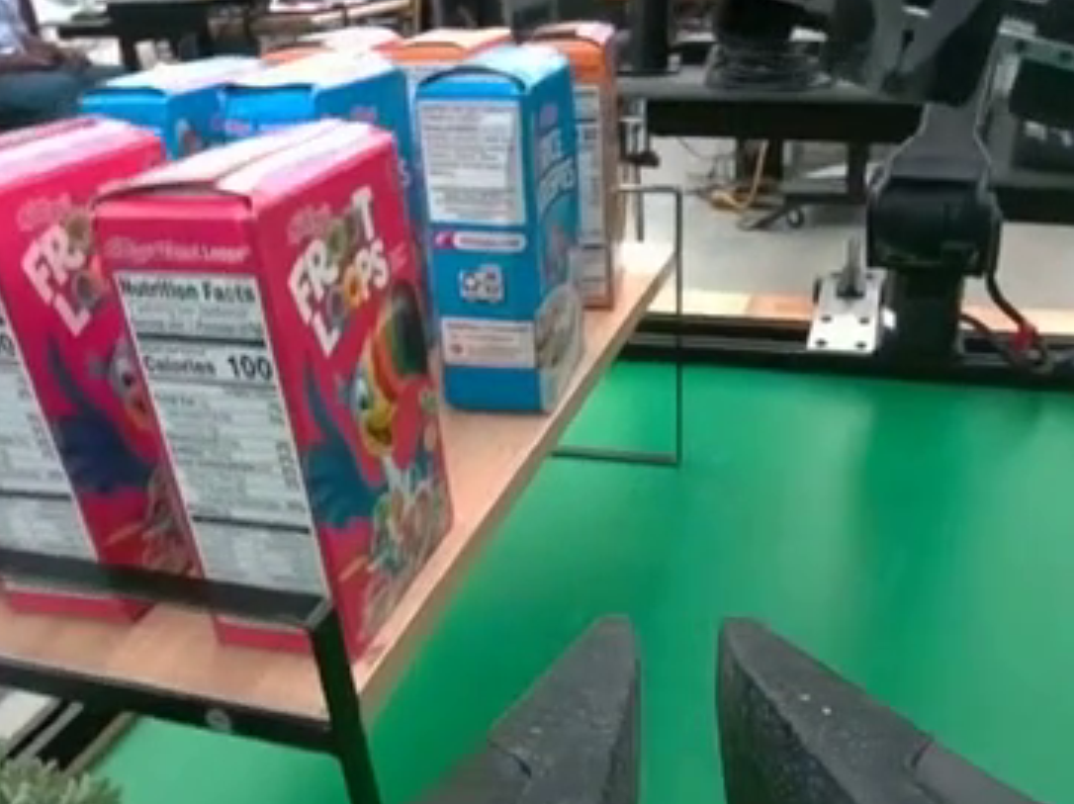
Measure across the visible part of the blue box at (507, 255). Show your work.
Physical size ~ 12.6 cm
Edge pixels: (490, 52), (520, 409)
Size in pixels = sqrt((520 - 490)**2 + (409 - 52)**2) = 358 px
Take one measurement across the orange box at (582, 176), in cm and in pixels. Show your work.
Physical size ~ 12.5 cm
Edge pixels: (570, 25), (593, 306)
Size in pixels = sqrt((593 - 570)**2 + (306 - 25)**2) = 282 px
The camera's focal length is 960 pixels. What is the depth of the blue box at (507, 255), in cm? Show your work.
Depth = focal length * physical size / size in pixels = 960 * 12.6 / 358 = 33.8 cm
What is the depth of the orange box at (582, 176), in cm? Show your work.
Depth = focal length * physical size / size in pixels = 960 * 12.5 / 282 = 42.6 cm
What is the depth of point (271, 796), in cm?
40.8
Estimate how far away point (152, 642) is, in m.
0.26
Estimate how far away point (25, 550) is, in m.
0.26
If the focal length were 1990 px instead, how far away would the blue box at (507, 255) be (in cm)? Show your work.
Depth = focal length * physical size / size in pixels = 1990 * 12.6 / 358 = 70.0 cm
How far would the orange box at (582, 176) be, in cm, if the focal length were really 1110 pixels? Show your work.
Depth = focal length * physical size / size in pixels = 1110 * 12.5 / 282 = 49.2 cm
